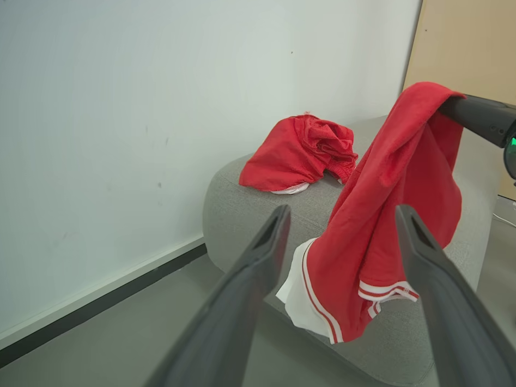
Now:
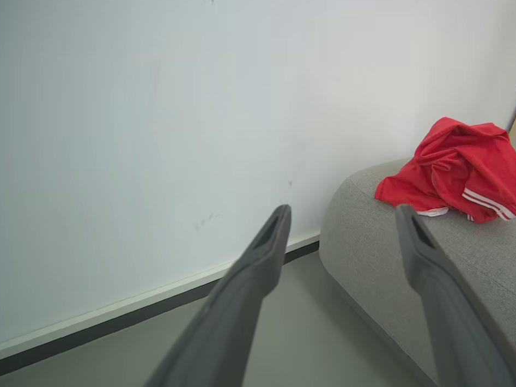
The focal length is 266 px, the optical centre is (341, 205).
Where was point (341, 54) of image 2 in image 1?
[186, 44]
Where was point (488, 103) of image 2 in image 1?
[366, 83]
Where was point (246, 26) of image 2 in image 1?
[56, 23]
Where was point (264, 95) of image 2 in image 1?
[99, 95]
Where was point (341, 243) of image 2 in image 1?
[219, 235]
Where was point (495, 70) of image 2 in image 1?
[366, 50]
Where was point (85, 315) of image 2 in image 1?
out of view
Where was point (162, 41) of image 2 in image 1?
out of view
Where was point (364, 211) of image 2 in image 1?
[233, 200]
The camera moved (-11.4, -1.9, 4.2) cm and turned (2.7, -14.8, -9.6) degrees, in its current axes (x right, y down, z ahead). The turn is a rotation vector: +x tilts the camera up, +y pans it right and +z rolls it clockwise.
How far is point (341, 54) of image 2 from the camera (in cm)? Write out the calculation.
In image 1: (186, 44)
Lens distortion: too large to triangulate
Depth by eye: about 55.6 cm
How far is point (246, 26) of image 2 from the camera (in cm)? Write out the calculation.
In image 1: (56, 23)
Lens distortion: too large to triangulate
Depth by eye: about 42.0 cm
